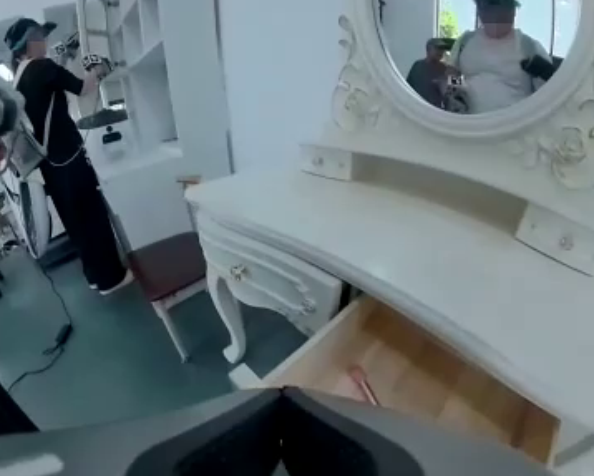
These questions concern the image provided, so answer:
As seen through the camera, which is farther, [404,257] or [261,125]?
[261,125]

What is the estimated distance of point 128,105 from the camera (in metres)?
1.464

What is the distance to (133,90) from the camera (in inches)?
52.43

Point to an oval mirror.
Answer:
(473,4)

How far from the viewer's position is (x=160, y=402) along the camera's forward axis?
32.30 inches

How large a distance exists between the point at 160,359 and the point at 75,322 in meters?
0.717

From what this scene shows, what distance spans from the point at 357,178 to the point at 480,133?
0.313 m

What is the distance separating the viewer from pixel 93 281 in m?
1.347

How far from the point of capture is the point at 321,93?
774mm

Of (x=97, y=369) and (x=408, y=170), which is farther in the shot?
(x=97, y=369)

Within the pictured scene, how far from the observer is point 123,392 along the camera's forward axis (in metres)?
0.834

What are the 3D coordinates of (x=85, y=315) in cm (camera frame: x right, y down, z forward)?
(-129.8, 44.1, 119.7)

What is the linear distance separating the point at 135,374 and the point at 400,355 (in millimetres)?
1160

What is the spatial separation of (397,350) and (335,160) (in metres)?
0.480

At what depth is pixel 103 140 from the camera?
1742 millimetres

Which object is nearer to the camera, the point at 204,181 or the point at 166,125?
the point at 204,181

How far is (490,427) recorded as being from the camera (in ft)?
0.791

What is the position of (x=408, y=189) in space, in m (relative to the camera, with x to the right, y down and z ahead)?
(0.282, -0.126, 0.609)

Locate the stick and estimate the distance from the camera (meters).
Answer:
(364, 387), 0.313 meters
